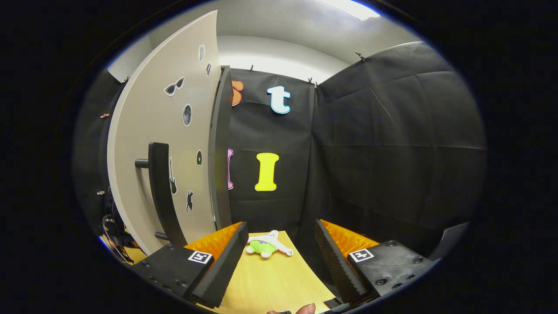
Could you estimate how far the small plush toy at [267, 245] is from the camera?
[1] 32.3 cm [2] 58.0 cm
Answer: [2] 58.0 cm
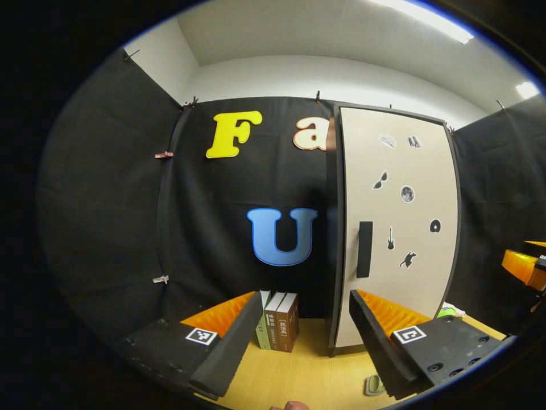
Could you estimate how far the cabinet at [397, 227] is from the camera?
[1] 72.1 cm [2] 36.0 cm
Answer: [2] 36.0 cm
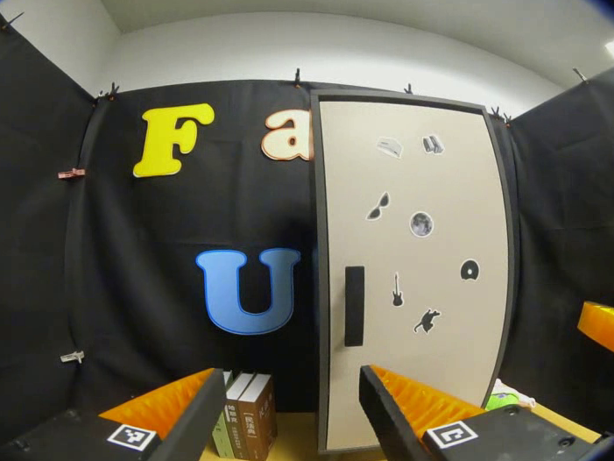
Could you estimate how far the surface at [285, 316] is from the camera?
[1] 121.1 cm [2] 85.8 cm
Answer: [2] 85.8 cm
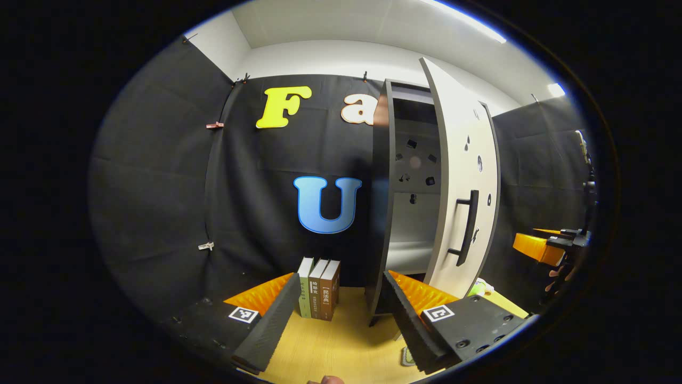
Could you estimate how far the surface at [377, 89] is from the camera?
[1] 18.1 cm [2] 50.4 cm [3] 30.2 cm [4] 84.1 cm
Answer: [4] 84.1 cm
